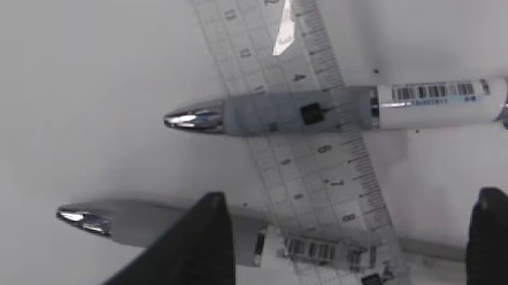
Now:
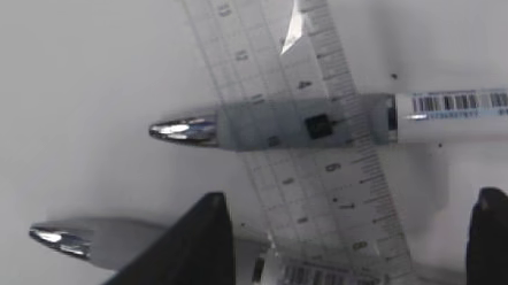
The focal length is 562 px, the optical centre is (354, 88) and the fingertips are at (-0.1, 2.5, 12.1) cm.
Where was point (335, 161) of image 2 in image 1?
[326, 143]
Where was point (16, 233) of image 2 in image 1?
[44, 215]
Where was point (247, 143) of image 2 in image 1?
[250, 128]
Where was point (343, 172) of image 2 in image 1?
[333, 153]
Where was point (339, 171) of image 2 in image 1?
[330, 153]
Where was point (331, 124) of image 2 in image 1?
[322, 112]
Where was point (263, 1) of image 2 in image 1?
[264, 7]
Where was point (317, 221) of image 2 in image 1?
[311, 197]
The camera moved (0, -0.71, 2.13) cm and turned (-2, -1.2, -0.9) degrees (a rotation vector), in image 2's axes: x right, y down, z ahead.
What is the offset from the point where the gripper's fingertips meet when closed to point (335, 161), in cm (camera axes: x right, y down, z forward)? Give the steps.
In image 1: (326, 143)
Lens distortion: small
Corrected for the turn = (326, 143) rotated by (2, 1.2, 0.9) degrees = (337, 123)
Shift in y = 123 - 161 = -38 px
Pixels from centre = 123 - 88 = 35 px
Depth = (focal length × move down - pixels from centre × move ahead) / shift = (562 × (-0.71) - 35 × 2.13) / (-38) = (-399.02 - 74.55) / (-38) = -473.57 / (-38) = 12.5 cm
Right of the camera = (x - centre x) × depth / focal length = (335 - 354) × 12.5 / 562 = -0.4 cm
Down from the camera = (y - centre y) × depth / focal length = (161 - 88) × 12.5 / 562 = 1.6 cm
From the fingertips = (right, down, depth) - fingertips = (-0.4, 1.6, 12.5) - (-0.1, 2.5, 12.1) = (-0.3, -0.9, 0.4) cm
Would the fingertips close on that exact spot? maybe
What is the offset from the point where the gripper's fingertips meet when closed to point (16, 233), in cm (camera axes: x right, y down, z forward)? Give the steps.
In image 1: (44, 215)
Lens distortion: small
Corrected for the turn = (44, 215) rotated by (2, 1.2, 0.9) degrees = (60, 189)
Shift in x = 60 - 16 = 44 px
Pixels from centre = 60 - 354 = -294 px
Depth = (focal length × move right - pixels from centre × move ahead) / shift = (562 × 0 - (-294) × 2.13) / 44 = (0 - (-626.22)) / 44 = 626.22 / 44 = 14.2 cm
Right of the camera ≈ -8.4 cm
Down from the camera ≈ 3.6 cm
From the fingertips = (right, down, depth) - fingertips = (-8.4, 3.6, 14.2) - (-0.1, 2.5, 12.1) = (-8.3, 1.1, 2.1) cm
Would the fingertips close on that exact spot? no
